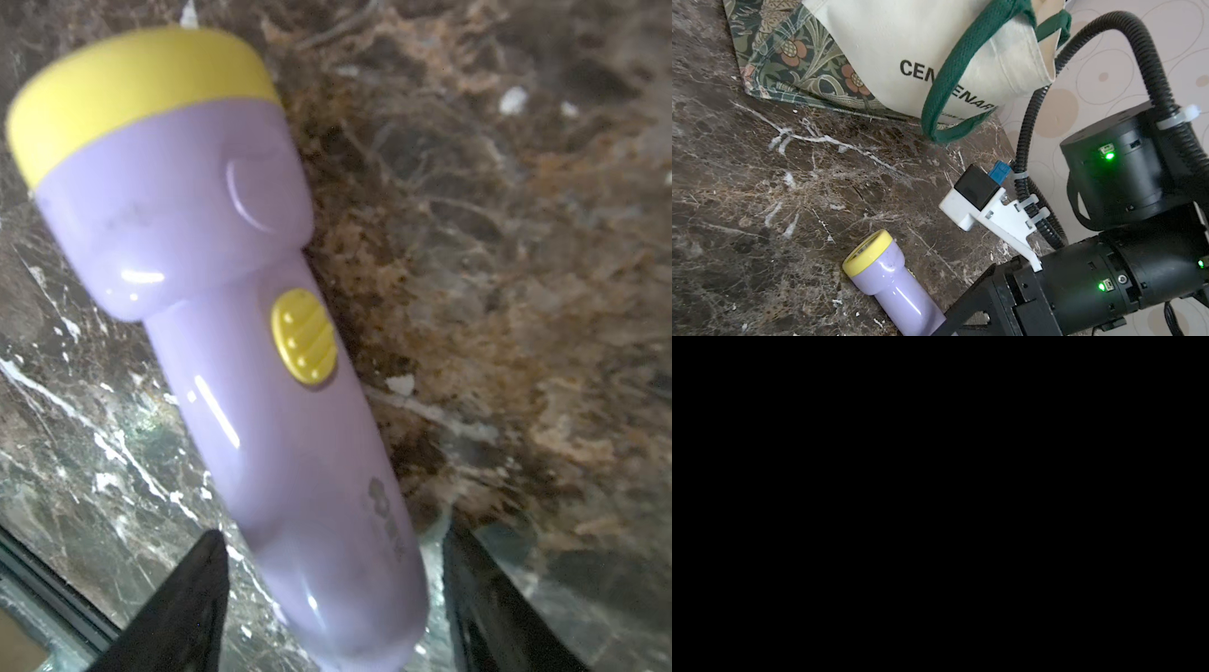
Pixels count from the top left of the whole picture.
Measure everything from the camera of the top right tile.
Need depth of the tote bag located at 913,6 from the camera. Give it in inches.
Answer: 9.4 in.
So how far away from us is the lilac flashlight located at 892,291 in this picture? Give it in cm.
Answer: 22.8 cm.
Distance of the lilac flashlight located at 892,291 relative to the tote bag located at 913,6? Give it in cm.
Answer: 20.4 cm.
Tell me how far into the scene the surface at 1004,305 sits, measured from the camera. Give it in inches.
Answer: 7.7 in.
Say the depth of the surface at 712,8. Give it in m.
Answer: 0.288 m.
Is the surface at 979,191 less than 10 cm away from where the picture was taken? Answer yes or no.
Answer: No.
